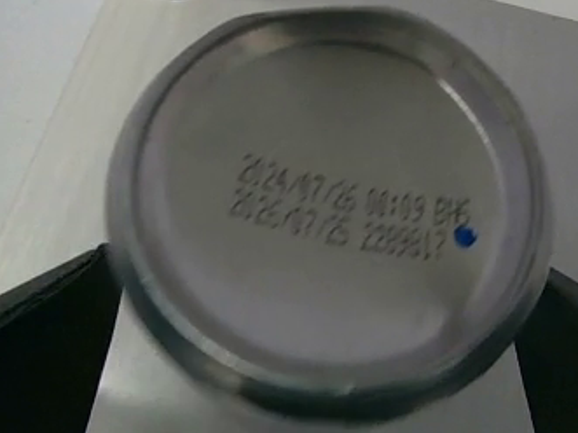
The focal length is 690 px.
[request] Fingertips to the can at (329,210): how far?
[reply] About 7.5 centimeters from the can at (329,210).
